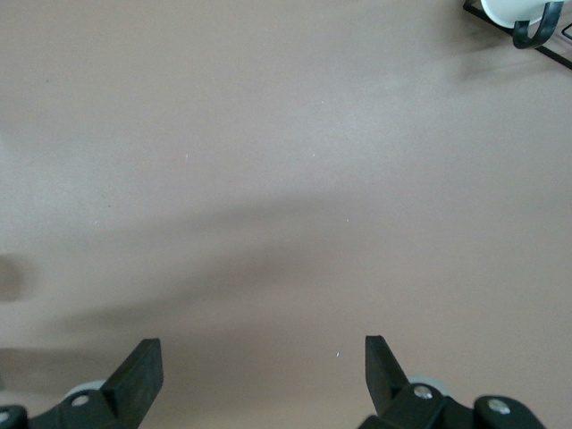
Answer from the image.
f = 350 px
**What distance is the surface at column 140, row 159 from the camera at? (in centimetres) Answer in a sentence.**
Along the camera's viewing axis, the surface at column 140, row 159 is 53.2 centimetres out.

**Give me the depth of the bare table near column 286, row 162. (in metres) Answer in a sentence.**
The z-distance from the camera to the bare table near column 286, row 162 is 0.522 metres.

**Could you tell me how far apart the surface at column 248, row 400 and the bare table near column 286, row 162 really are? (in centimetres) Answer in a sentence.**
The distance separating the surface at column 248, row 400 and the bare table near column 286, row 162 is roughly 40.9 centimetres.

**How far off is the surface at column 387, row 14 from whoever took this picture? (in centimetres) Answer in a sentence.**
From where the picture was taken, the surface at column 387, row 14 is about 48.1 centimetres away.

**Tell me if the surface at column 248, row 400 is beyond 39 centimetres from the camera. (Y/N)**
Y.

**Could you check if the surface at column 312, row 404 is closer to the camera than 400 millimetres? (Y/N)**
N.

